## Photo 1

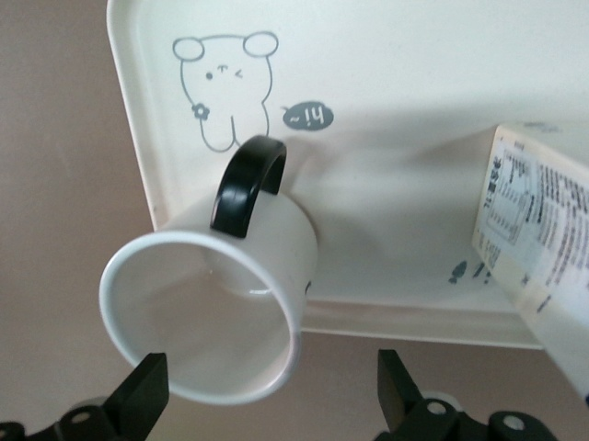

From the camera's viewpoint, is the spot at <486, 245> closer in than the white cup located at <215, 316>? Yes
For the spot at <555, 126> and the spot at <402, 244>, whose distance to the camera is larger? The spot at <402, 244>
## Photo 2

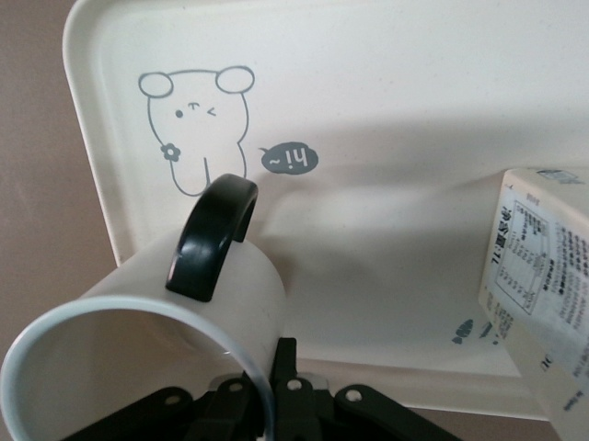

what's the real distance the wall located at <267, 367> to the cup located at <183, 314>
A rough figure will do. 4cm
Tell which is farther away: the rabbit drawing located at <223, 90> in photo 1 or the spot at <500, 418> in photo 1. The rabbit drawing located at <223, 90> in photo 1
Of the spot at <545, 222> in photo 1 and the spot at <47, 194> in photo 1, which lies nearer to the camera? The spot at <545, 222> in photo 1
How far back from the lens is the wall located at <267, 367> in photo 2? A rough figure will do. 13cm
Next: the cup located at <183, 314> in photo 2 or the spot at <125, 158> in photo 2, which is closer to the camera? The cup located at <183, 314> in photo 2
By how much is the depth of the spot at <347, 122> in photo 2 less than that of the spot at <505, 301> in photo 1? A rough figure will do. 6cm
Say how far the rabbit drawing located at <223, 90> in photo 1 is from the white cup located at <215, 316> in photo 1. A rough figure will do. 14cm
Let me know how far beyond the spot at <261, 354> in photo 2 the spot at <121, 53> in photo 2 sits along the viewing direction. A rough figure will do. 4cm
